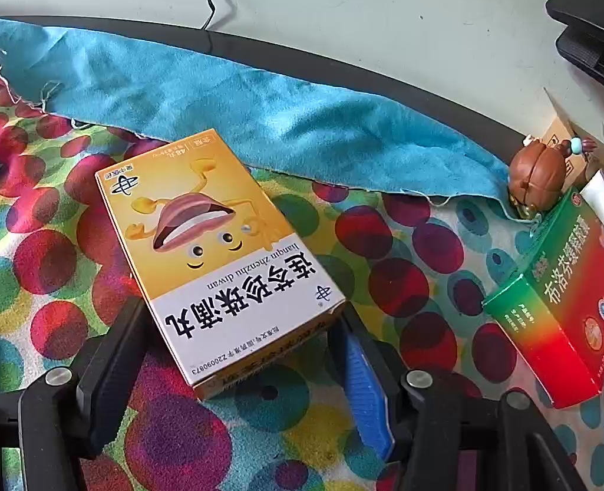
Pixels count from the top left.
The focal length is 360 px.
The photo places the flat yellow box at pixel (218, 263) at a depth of 10.4 cm.
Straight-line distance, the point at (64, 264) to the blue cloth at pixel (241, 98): 13.8 cm.
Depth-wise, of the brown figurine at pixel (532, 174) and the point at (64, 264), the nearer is the point at (64, 264).
